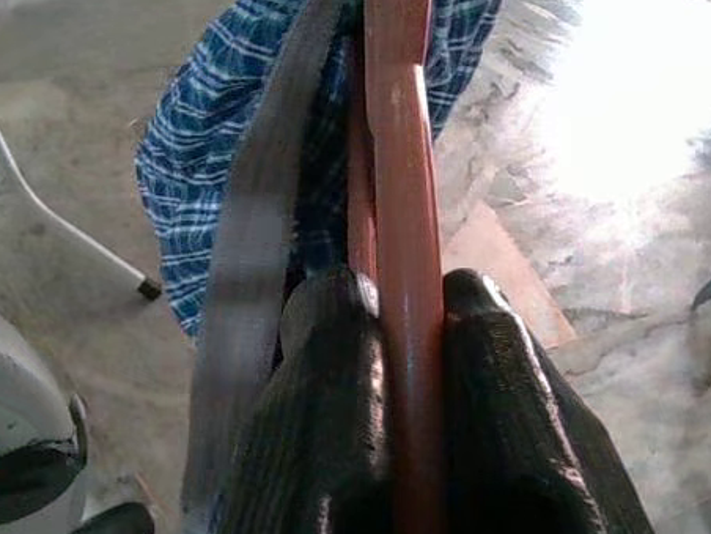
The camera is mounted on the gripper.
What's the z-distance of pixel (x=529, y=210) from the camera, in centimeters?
The camera is 114.8 cm from pixel (x=529, y=210).
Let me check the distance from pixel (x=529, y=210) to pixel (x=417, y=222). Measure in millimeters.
1112 mm or so.
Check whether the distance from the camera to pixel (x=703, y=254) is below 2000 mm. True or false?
True.
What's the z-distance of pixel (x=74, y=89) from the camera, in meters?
Looks like 1.111 m.
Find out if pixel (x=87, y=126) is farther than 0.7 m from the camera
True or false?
True.
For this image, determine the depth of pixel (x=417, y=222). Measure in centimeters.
It's about 8.3 cm away.
